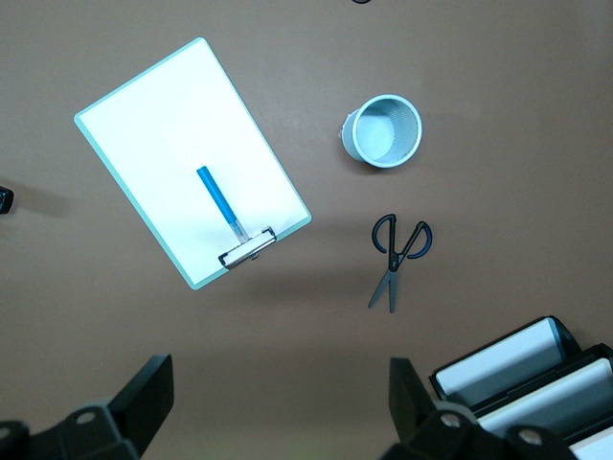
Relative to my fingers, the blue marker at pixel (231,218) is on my left.
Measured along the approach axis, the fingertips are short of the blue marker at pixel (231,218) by 16 in.
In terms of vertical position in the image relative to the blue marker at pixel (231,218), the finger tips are further down.
